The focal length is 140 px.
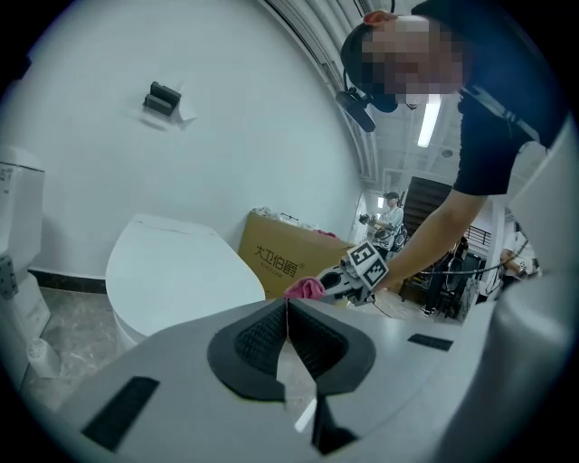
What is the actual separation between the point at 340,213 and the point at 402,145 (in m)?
1.989

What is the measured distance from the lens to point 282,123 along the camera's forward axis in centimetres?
99.5

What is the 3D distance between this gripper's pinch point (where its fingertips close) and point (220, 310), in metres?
0.169

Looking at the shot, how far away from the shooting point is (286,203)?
1347 millimetres

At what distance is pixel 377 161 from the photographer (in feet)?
8.250

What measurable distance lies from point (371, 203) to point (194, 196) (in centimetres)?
515.8

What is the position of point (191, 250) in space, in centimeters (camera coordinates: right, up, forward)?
(-29.5, -5.6, 36.7)

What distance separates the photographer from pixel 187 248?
0.374 meters

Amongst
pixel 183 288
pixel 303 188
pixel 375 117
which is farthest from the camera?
pixel 375 117

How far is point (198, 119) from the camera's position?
1.802 ft

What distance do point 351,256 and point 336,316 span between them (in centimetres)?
26.9

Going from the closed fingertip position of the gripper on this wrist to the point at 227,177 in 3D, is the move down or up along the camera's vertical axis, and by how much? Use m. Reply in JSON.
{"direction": "up", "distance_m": 0.414}

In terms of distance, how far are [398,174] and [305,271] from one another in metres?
3.770

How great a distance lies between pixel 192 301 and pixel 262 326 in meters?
0.198

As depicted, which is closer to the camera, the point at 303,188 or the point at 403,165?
the point at 303,188

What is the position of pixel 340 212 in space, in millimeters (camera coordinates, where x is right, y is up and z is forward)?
(1114, 413, 2731)

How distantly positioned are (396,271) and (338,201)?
243.4 cm

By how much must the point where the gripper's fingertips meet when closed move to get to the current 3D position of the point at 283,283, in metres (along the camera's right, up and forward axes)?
(-0.030, -0.236, 0.636)

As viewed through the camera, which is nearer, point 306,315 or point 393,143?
point 306,315

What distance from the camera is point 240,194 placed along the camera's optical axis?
926 mm

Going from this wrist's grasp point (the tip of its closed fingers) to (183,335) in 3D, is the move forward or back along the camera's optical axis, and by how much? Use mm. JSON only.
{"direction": "back", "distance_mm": 65}

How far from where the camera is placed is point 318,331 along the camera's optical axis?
67mm

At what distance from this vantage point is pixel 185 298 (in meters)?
0.185

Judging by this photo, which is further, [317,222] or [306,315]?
[317,222]

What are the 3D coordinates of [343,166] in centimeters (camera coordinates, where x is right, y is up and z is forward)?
(101.9, 120.3, 224.3)

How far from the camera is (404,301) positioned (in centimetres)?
198.7

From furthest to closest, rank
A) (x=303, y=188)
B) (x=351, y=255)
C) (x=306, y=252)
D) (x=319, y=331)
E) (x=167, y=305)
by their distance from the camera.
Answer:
(x=303, y=188) → (x=306, y=252) → (x=351, y=255) → (x=167, y=305) → (x=319, y=331)
